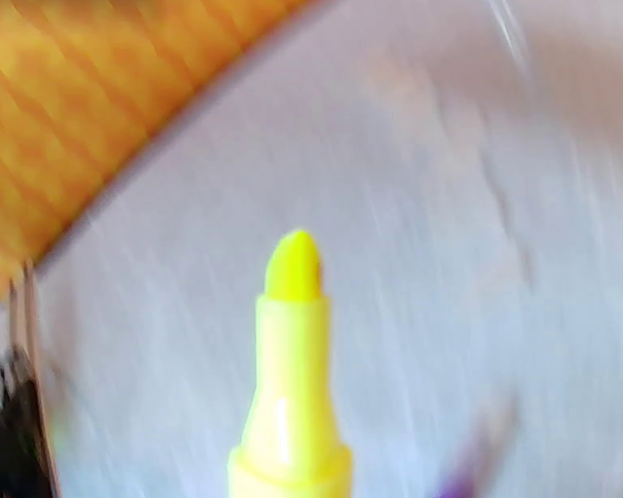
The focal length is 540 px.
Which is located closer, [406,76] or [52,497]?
[52,497]

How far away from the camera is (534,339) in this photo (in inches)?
8.22

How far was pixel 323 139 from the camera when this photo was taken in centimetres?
38.7

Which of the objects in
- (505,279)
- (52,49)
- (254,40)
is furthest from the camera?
(254,40)

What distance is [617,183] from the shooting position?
0.755 feet

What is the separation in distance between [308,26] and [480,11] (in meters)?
0.214

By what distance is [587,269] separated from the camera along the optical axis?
21.3 cm

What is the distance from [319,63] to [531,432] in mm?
380

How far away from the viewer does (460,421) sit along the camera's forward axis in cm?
20.4

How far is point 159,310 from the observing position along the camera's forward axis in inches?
14.43

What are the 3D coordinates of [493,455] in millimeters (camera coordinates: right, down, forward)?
(71, 77, 187)

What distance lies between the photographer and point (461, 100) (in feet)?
1.085

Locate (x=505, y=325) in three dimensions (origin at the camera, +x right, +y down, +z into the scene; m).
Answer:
(0.084, 0.031, 0.220)

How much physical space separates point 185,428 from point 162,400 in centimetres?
3.3

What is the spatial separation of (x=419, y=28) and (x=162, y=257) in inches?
11.12

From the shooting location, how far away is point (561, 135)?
0.268 metres

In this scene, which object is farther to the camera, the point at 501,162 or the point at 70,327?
the point at 70,327
